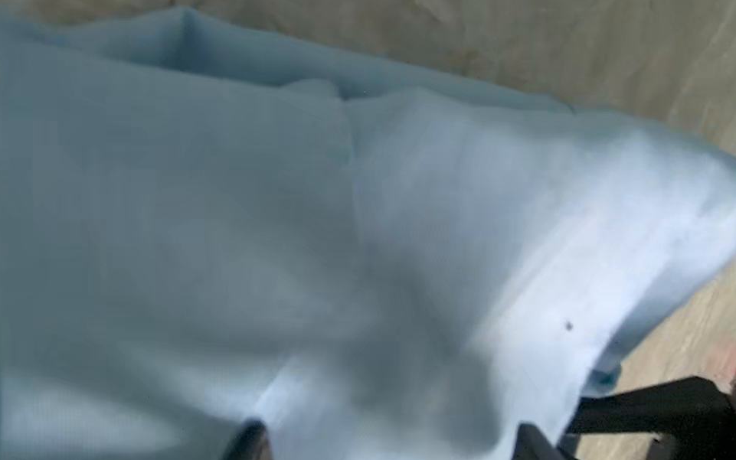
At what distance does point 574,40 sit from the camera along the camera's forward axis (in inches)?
6.12

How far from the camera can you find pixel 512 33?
0.139 m

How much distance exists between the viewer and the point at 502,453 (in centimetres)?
12.0

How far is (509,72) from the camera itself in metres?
0.144

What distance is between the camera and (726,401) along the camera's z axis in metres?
0.195

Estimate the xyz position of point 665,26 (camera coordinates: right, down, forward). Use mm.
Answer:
(114, -73, 183)

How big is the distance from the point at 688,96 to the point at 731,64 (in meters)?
0.038

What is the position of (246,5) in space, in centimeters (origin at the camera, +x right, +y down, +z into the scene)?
(-2.3, -4.0, 9.5)

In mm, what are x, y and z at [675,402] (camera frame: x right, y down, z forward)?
(116, 59, 198)

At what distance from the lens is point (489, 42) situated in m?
0.135

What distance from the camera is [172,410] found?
0.094m

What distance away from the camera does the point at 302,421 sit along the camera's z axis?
0.341ft

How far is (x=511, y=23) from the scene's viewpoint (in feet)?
0.448
